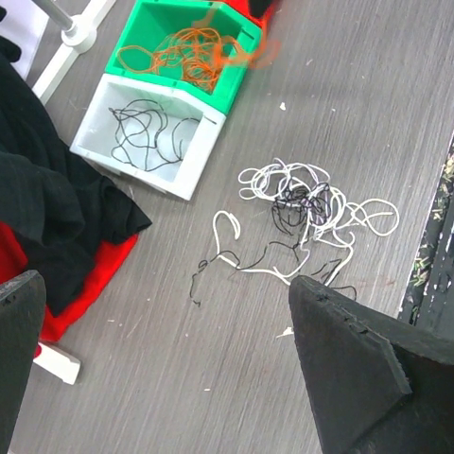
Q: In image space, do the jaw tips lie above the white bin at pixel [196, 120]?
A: no
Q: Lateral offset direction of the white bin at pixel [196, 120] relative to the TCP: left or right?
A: right
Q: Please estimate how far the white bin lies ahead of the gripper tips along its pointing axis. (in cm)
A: 38.8 centimetres
